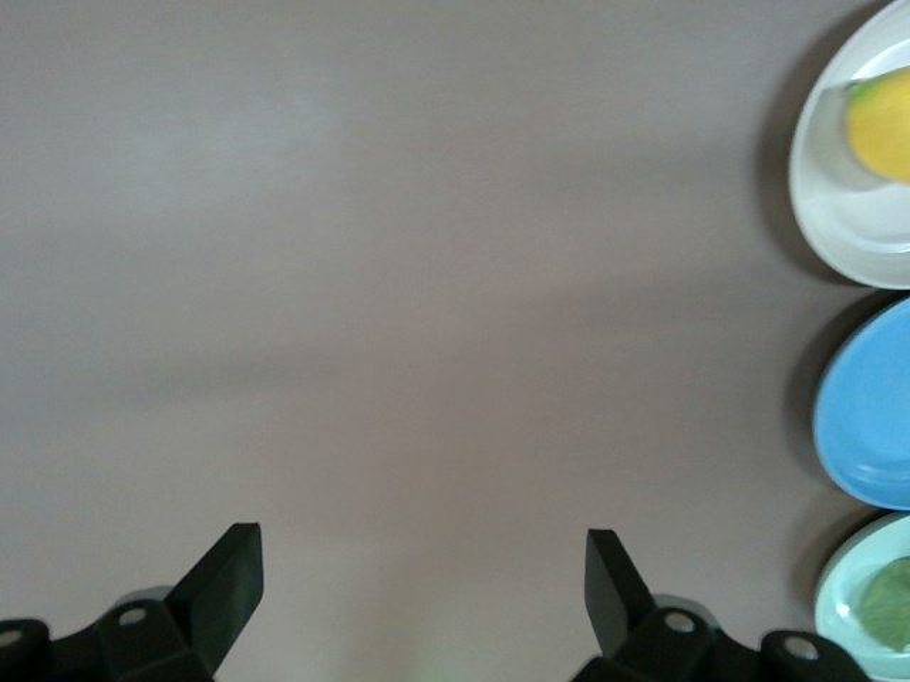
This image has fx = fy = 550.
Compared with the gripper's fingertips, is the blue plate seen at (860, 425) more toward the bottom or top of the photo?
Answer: top
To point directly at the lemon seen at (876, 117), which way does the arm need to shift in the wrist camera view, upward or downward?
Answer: up
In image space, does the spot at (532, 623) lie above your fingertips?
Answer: no
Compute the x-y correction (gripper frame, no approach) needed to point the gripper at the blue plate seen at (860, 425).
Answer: right 13.1in / down 1.0in
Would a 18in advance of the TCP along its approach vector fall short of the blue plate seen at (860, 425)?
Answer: no
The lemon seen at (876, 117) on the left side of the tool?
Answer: no
